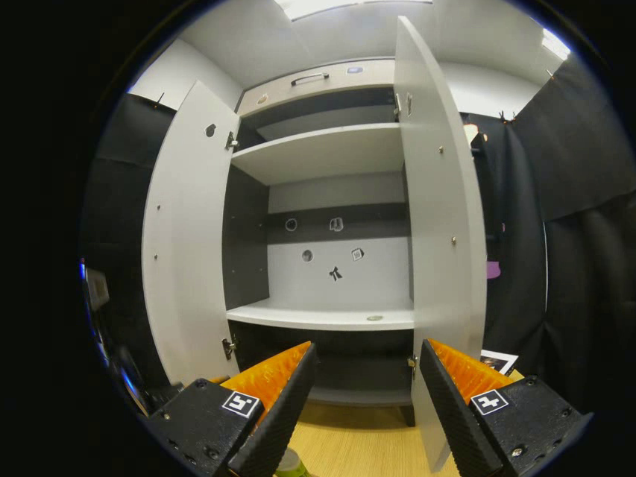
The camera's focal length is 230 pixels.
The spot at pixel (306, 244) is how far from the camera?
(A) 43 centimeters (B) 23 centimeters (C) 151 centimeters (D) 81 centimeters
D
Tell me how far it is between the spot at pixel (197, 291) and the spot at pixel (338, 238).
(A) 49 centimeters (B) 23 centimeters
A
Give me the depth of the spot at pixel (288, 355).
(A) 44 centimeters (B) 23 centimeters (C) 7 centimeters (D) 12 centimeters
D
